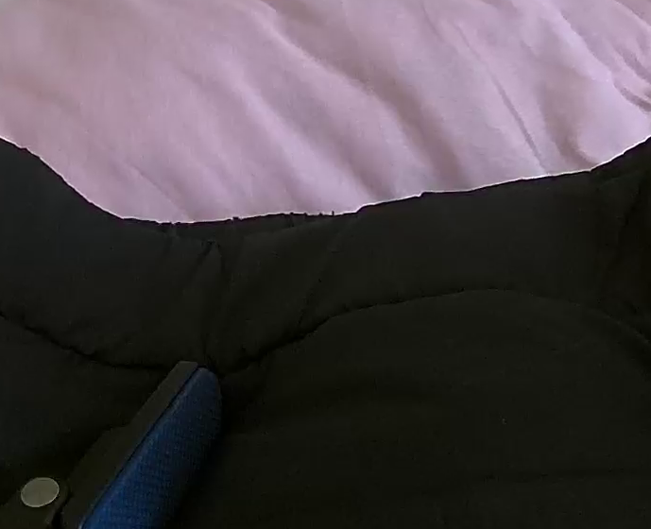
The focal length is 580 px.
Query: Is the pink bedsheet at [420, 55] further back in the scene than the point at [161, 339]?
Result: Yep.
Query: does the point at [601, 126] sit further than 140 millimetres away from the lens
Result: Yep.
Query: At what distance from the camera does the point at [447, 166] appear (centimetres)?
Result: 20.2 centimetres.
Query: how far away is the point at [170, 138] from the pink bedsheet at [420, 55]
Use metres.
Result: 0.104 metres.
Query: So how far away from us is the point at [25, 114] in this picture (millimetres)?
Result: 202 millimetres.
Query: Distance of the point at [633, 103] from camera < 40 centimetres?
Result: Yep.
